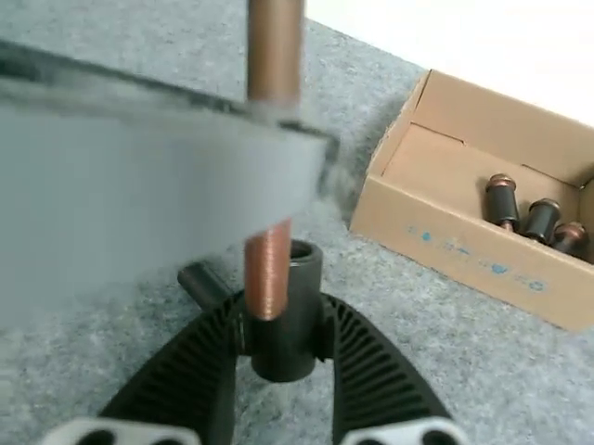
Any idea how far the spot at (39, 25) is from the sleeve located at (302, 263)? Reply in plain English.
A straight line from the spot at (39, 25) to the sleeve located at (302, 263) would be 43.2cm long.
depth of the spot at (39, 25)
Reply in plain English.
The distance from the camera to the spot at (39, 25) is 39.3cm.
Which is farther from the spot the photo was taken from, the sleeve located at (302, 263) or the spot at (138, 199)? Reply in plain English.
Comparing the spot at (138, 199) and the sleeve located at (302, 263), the more distant object is the sleeve located at (302, 263).
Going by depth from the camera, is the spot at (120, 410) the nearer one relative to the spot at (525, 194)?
Yes.
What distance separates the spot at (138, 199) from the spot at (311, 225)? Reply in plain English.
The 3D distance between the spot at (138, 199) and the spot at (311, 225) comes to 23.2cm.
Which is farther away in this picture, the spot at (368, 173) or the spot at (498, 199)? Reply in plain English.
Between the spot at (498, 199) and the spot at (368, 173), the one that lies farther from the camera is the spot at (498, 199).
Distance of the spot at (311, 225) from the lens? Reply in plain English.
From the lens, the spot at (311, 225) is about 27.6cm away.
